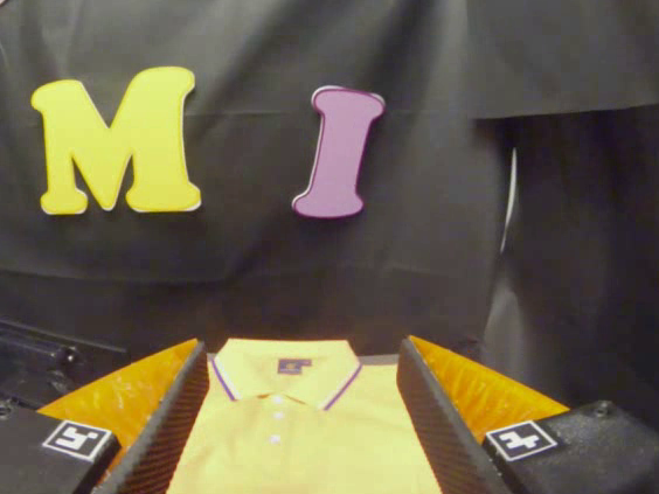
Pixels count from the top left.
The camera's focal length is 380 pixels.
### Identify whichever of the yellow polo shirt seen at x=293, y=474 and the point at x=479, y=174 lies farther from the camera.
The point at x=479, y=174.

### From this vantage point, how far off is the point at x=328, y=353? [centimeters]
43.1 cm.

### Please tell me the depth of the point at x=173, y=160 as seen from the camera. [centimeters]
62.4 cm.

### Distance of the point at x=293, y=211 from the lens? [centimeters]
70.7 cm.

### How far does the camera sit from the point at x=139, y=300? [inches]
28.5 in.

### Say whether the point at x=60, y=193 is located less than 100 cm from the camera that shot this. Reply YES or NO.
YES.

